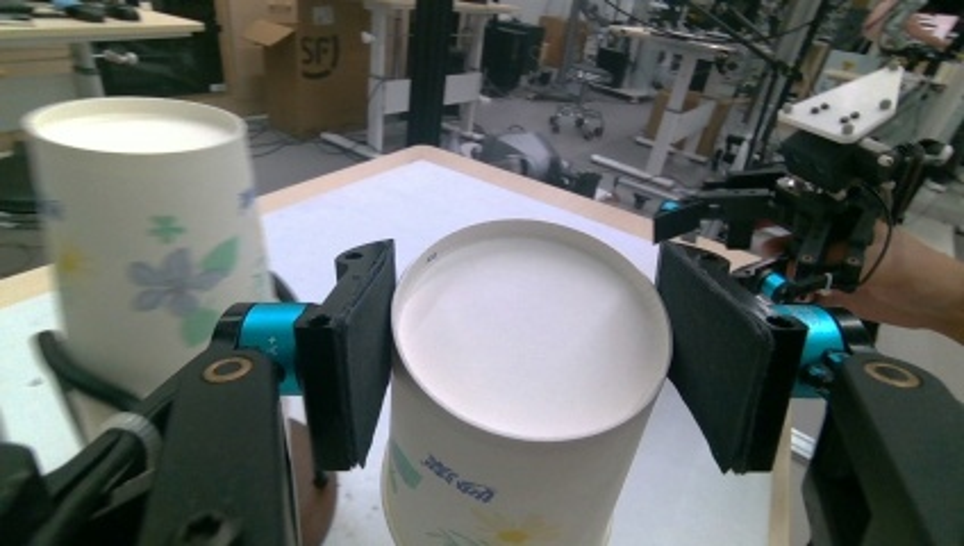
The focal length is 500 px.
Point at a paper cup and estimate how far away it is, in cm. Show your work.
Location: (530, 324)
Edge pixels: (395, 378), (656, 394)
Size in the image = √((656 - 395)² + (394 - 378)²) = 261 px
Physical size ≈ 4.4 cm
Depth = focal length · physical size / size in the image = 500 · 4.4 / 261 = 8.4 cm
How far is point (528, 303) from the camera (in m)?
0.09
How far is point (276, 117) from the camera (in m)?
2.62
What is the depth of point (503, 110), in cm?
357.7
